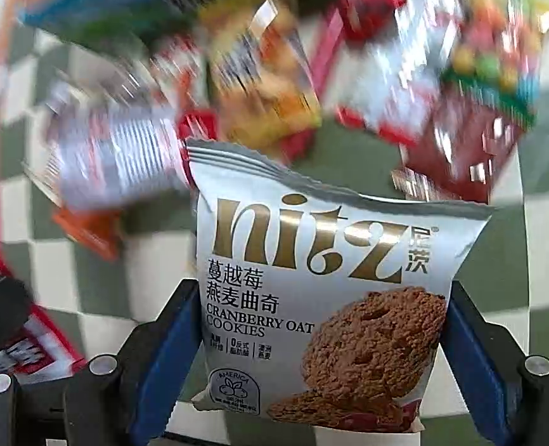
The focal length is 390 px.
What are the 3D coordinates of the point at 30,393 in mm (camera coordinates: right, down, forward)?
(-59, 42, 74)

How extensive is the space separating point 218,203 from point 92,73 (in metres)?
0.316

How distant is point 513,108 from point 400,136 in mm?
78

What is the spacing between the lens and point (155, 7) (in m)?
0.247

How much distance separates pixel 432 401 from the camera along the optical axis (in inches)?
9.55

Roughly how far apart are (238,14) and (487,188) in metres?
0.207

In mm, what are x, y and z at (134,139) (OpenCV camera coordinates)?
(-104, -58, 272)

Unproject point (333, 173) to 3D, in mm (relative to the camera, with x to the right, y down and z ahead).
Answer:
(38, -32, 255)

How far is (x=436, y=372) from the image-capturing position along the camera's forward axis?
242mm

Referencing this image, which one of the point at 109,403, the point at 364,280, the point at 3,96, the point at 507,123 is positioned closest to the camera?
the point at 109,403

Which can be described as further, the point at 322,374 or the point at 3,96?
the point at 3,96

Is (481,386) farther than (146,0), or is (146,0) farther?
(146,0)

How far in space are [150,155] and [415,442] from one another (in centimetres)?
28.6

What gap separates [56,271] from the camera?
36.2cm

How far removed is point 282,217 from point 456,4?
0.726 ft

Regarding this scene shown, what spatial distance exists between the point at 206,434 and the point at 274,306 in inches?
10.70

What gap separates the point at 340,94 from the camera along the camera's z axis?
25.0cm

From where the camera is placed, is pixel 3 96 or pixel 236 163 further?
pixel 3 96

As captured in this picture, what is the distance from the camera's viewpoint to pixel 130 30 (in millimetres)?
270

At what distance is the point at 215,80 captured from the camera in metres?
0.251

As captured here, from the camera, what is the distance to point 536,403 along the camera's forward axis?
5.9cm

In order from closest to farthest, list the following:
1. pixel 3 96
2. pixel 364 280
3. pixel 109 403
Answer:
pixel 109 403
pixel 364 280
pixel 3 96

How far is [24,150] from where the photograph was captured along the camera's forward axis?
38.1 centimetres
